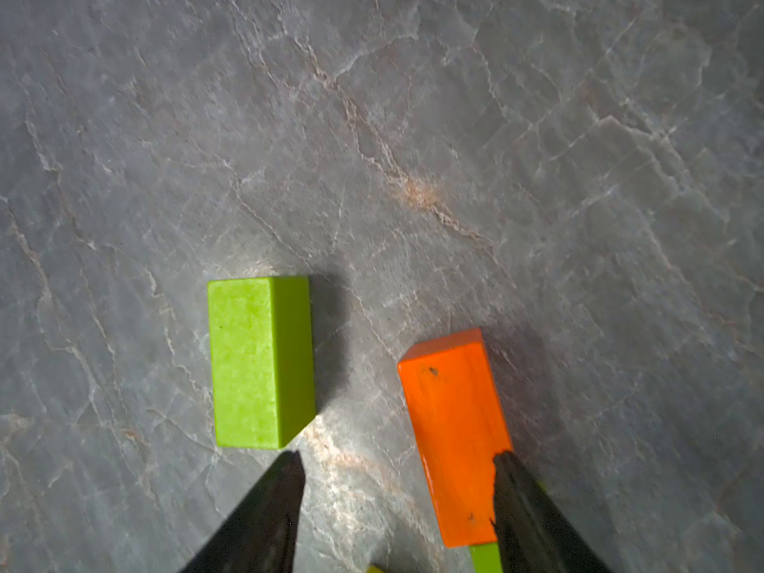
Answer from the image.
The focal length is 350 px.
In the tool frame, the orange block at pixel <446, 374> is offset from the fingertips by 18 millimetres to the right, 10 millimetres up and 27 millimetres forward.
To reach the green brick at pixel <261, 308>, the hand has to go left.
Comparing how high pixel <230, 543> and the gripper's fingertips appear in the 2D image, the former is lower.
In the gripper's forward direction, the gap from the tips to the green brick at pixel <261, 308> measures 47 millimetres.
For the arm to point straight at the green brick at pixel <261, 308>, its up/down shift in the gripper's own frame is 22 millimetres up.
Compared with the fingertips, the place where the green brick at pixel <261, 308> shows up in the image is higher.
